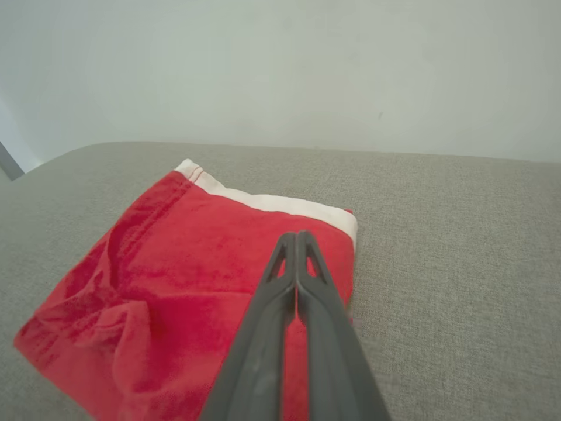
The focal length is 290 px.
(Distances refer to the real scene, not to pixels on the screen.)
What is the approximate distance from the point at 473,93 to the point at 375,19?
0.184 m

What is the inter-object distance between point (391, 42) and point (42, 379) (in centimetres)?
54.3

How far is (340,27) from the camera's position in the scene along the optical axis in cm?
44.9

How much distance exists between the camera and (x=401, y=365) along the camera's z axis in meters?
0.144

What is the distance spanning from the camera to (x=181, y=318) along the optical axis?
15.5 centimetres

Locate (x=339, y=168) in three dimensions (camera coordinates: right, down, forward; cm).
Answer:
(7.1, -4.9, 34.0)

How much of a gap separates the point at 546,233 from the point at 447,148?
12.26 inches

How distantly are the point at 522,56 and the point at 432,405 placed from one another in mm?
470

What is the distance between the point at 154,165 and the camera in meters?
0.420

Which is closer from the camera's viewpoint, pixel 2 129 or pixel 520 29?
pixel 520 29

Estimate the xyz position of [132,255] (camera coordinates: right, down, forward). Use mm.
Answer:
(-96, 30, 193)

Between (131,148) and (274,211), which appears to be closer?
(274,211)

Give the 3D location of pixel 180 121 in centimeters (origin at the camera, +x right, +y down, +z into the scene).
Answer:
(-22.0, -19.5, 67.3)

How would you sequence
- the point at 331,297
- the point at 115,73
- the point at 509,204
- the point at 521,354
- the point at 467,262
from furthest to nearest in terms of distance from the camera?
the point at 115,73 > the point at 509,204 > the point at 467,262 > the point at 521,354 > the point at 331,297

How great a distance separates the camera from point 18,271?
278mm

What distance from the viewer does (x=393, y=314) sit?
168mm

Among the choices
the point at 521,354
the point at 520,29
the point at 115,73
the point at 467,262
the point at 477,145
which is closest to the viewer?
the point at 521,354

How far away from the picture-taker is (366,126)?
20.15 inches

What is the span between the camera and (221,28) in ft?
1.727

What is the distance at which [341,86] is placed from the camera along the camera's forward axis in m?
0.494

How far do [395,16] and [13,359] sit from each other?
56.2 centimetres

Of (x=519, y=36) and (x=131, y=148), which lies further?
(x=131, y=148)

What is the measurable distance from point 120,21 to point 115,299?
631 mm
